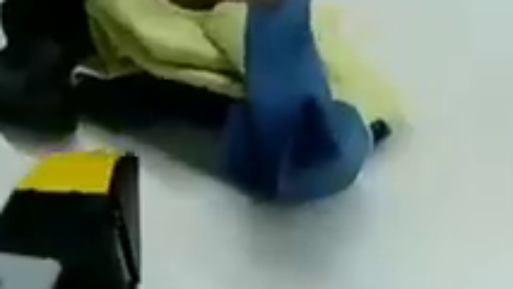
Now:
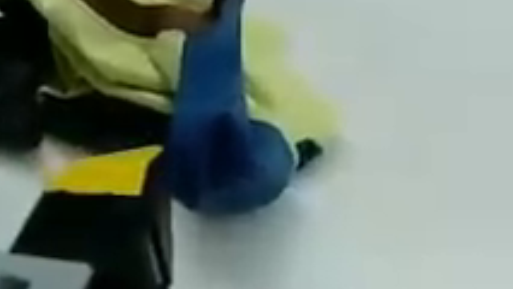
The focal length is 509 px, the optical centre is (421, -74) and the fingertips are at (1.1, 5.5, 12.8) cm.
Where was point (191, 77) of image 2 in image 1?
[258, 52]
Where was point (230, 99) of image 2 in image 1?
[308, 77]
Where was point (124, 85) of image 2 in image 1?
[176, 64]
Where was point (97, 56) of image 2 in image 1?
[145, 32]
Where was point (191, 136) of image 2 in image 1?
[267, 117]
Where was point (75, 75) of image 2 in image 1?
[118, 54]
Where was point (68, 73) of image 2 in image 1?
[109, 51]
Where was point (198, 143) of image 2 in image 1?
[277, 125]
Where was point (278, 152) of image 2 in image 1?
[355, 134]
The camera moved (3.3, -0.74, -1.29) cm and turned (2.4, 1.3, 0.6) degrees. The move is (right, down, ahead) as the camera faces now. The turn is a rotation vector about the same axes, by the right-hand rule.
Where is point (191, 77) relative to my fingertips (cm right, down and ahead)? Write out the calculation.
Same point in image 1: (258, 52)
Lens distortion: too large to triangulate
Estimated depth ~ 19.0 cm
Right of the camera ~ -9.6 cm
Down from the camera ~ 6.3 cm
Offset = (right, down, depth) - fingertips = (-9.6, 6.3, 19.0) - (1.1, 5.5, 12.8) = (-10.7, 0.8, 6.2) cm
Would the fingertips close on that exact spot? no
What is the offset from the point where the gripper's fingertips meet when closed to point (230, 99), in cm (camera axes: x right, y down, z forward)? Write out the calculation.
Same point in image 1: (308, 77)
Lens distortion: too large to triangulate
Estimated depth ~ 18.4 cm
Right of the camera ~ -7.6 cm
Down from the camera ~ 6.9 cm
Offset = (right, down, depth) - fingertips = (-7.6, 6.9, 18.4) - (1.1, 5.5, 12.8) = (-8.7, 1.4, 5.6) cm
Would the fingertips close on that exact spot? no
